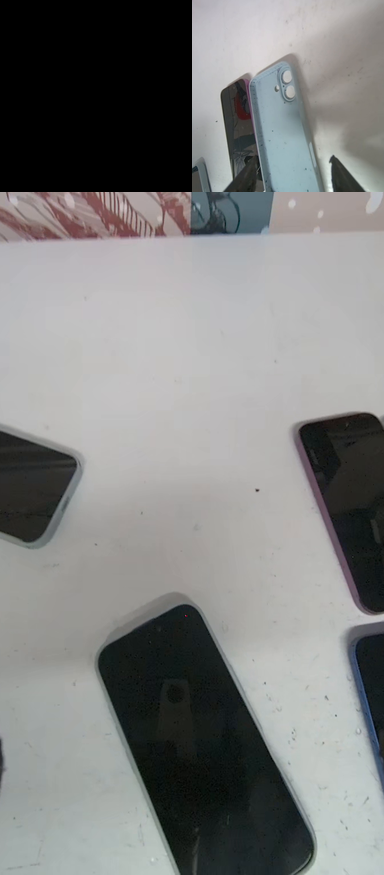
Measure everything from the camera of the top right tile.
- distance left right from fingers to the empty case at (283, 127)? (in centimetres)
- Roughly 1.3 centimetres left for the empty case at (283, 127).
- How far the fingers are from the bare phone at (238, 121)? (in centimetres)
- Something like 11.8 centimetres.
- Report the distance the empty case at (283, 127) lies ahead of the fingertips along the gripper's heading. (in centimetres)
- 4.7 centimetres or so.
